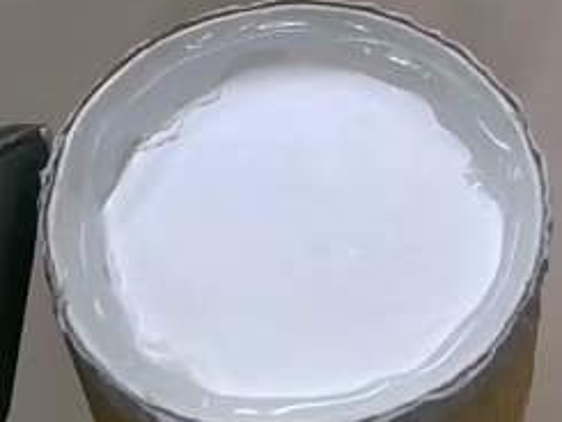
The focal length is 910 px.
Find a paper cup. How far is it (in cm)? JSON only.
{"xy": [299, 216], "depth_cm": 9.5}
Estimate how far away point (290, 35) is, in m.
0.107
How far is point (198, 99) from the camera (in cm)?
10.4
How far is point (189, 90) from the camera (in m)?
0.104
